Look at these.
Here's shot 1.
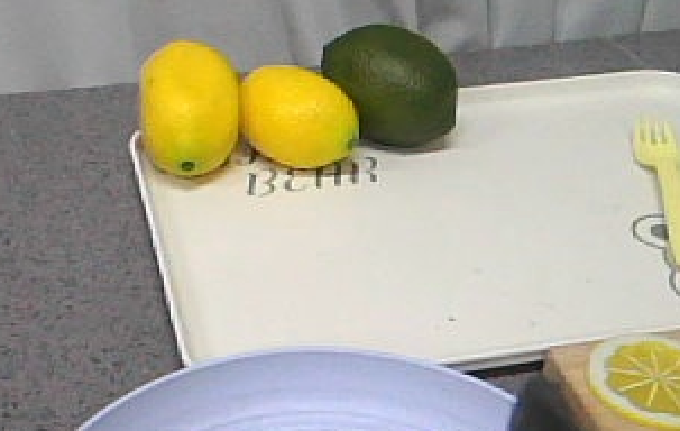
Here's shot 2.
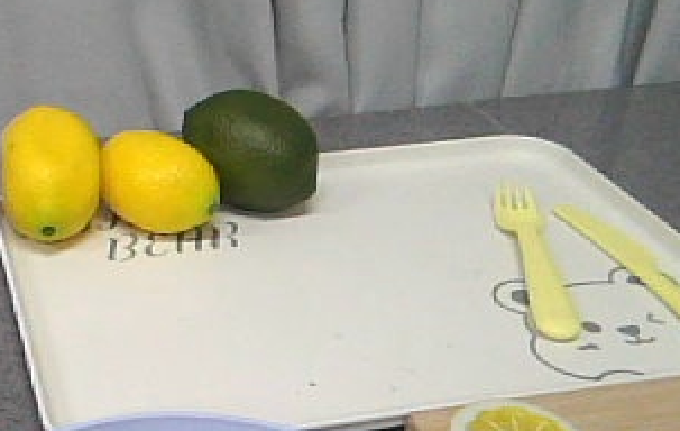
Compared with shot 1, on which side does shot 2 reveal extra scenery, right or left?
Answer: right
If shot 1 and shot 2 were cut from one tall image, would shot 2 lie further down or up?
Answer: up
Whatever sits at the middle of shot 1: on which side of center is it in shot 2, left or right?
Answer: left
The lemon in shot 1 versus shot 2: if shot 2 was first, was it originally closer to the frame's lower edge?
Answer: yes
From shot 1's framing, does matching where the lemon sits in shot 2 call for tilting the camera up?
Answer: yes
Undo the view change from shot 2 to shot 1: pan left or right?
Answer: right
